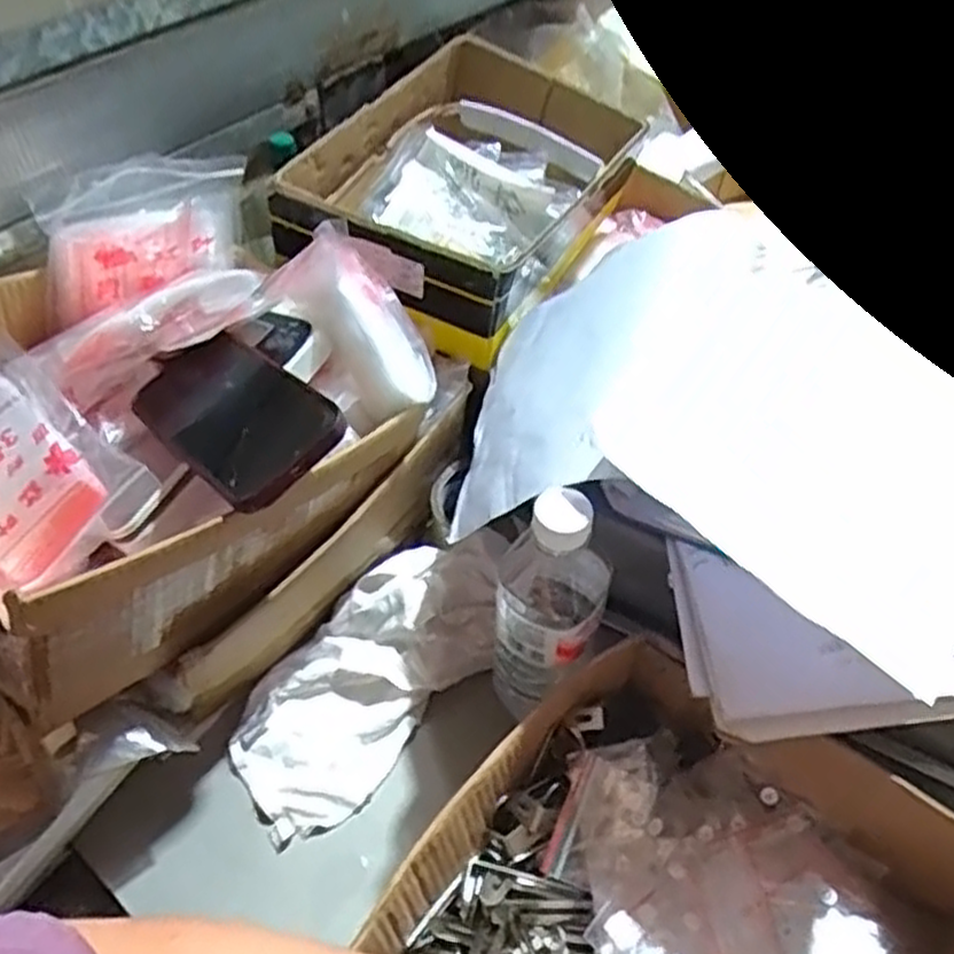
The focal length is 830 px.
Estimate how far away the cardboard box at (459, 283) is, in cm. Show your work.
Opposite edges: (316, 140), (555, 286)
Physical span ≈ 24.5 cm
Span in pixels = sqrt((555 - 316)^2 + (286 - 140)^2) = 280 px
Distance = focal length * physical span / span in pixels = 830 * 24.5 / 280 = 72.6 cm
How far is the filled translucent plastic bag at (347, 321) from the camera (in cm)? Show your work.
Opposite edges: (313, 237), (428, 404)
Physical span ≈ 14.2 cm
Span in pixels = sqrt((428 - 313)^2 + (404 - 237)^2) = 203 px
Distance = focal length * physical span / span in pixels = 830 * 14.2 / 203 = 58.1 cm
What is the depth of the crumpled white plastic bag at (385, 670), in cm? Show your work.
Opposite edges: (508, 543), (253, 804)
Physical span ≈ 27.0 cm
Span in pixels = sqrt((508 - 253)^2 + (804 - 543)^2) = 365 px
Distance = focal length * physical span / span in pixels = 830 * 27.0 / 365 = 61.4 cm
